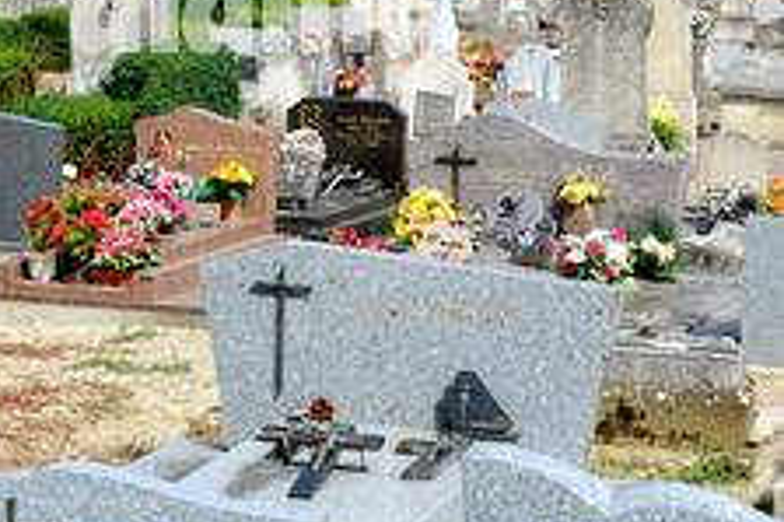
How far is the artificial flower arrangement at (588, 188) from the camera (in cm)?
1473.0
